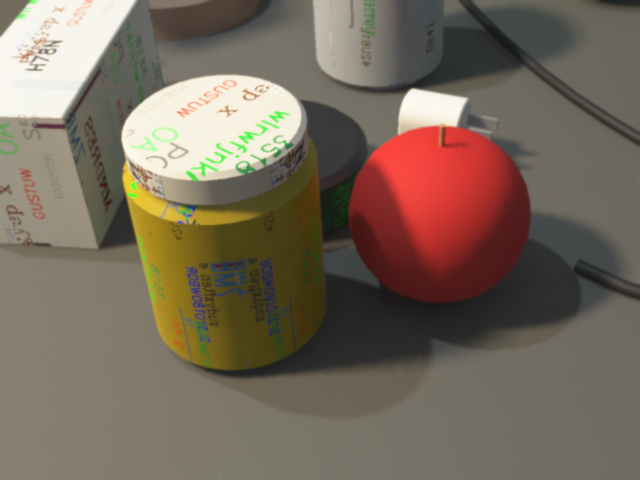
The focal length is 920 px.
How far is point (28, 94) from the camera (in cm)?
42.6
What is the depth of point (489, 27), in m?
0.604
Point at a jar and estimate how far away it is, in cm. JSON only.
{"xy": [227, 219], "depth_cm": 33.6}
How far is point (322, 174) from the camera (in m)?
0.440
